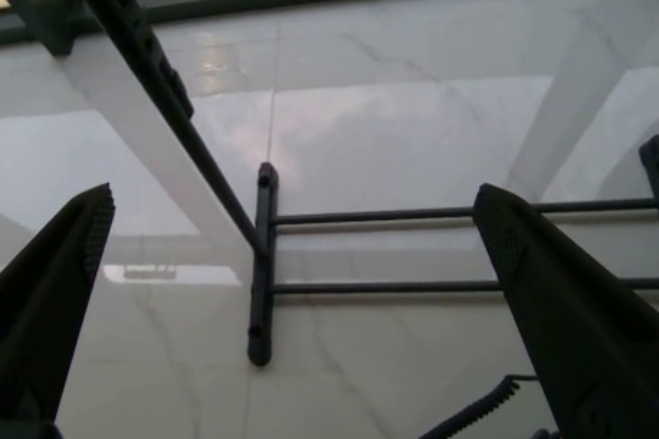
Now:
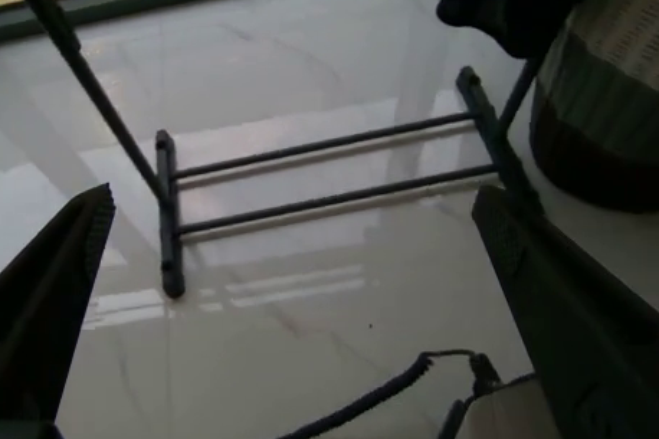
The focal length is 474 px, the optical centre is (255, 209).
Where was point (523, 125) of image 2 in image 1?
out of view
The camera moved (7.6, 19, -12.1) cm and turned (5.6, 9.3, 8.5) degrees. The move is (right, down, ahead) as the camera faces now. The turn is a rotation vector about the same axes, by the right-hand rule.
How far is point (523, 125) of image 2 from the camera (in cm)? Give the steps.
Same point in image 1: out of view, so can't triangulate
Depth ≈ 102.1 cm
